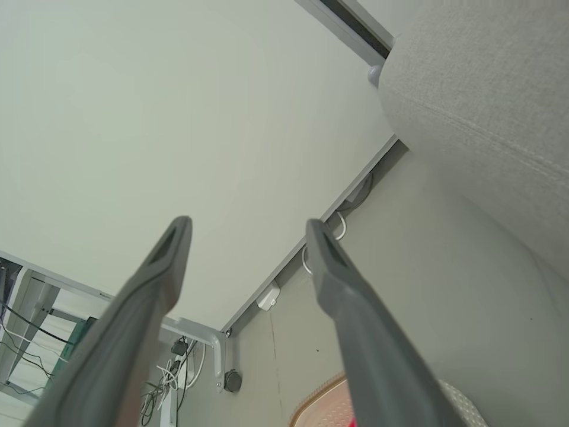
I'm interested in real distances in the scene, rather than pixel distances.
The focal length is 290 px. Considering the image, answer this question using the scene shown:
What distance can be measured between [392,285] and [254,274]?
43.6cm

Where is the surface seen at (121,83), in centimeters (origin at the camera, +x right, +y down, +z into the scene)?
(-36.0, -28.7, 59.5)

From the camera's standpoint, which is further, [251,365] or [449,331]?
[251,365]

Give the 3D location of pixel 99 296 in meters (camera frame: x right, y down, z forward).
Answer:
(-0.589, 0.266, 0.857)

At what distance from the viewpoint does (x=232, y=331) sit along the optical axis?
3.723 ft

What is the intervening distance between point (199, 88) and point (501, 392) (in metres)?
0.765

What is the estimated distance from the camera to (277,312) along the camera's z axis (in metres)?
0.956

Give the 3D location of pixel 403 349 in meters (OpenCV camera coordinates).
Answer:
(0.025, 0.029, 0.064)

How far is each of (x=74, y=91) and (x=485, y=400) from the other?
94.3 cm

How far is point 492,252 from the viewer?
536 mm

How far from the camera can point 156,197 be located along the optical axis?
743 millimetres

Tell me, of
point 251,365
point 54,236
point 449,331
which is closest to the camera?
point 449,331

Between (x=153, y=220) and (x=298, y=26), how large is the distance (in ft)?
1.962

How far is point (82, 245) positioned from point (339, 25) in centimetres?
87.4

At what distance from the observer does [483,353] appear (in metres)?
0.473

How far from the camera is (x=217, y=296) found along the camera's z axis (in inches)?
37.84

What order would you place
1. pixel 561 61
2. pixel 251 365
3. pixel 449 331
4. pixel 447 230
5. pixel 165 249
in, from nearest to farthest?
pixel 165 249, pixel 561 61, pixel 449 331, pixel 447 230, pixel 251 365

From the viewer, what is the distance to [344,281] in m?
0.079

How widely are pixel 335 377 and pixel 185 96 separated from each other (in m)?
0.638

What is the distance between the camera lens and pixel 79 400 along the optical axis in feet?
0.155

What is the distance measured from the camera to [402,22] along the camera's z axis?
0.653 meters

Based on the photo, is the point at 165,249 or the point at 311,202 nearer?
the point at 165,249

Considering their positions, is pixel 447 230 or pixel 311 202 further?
pixel 311 202
